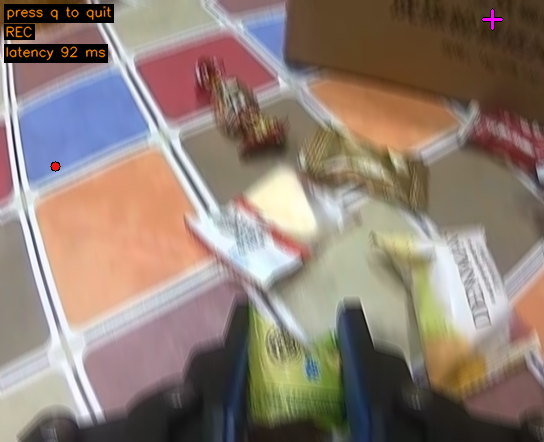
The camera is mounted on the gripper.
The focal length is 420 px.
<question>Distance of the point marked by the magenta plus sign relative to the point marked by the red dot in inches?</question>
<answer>8.7 inches</answer>
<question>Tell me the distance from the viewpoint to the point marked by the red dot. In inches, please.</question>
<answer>7.1 inches</answer>
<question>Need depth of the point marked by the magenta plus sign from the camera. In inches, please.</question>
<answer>6.4 inches</answer>
